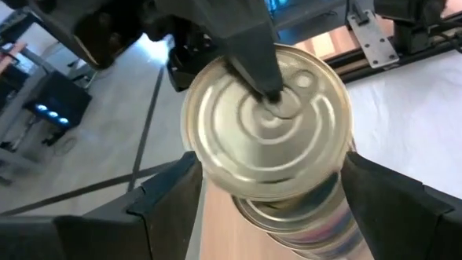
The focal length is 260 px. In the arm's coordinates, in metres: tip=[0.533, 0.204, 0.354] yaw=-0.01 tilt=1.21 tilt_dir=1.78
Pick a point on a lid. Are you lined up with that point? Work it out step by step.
Lid: pixel (270, 147)
Where the gripper would land if it went straight down: (279, 176)
Offset right in the image ≈ 0.000 m
Offset up in the image ≈ 0.012 m
Image right, in the arm's axes = (cos(yaw), sin(yaw)) = (cos(-0.01), sin(-0.01)) = (1.000, -0.010)
Image up, in the arm's axes = (-sin(yaw), cos(yaw)) = (0.010, 1.000)
Move = offset right × image right + offset up × image up = 0.000 × (1.000, -0.010) + 0.012 × (0.010, 1.000) = (0.000, 0.012) m
New position = tip + move = (0.533, 0.204) + (0.000, 0.012) = (0.533, 0.216) m
Distance to move = √(0.000² + 0.012²) = 0.012 m
Lined up (within 0.02 m)? 0.012 < 0.02, so yes
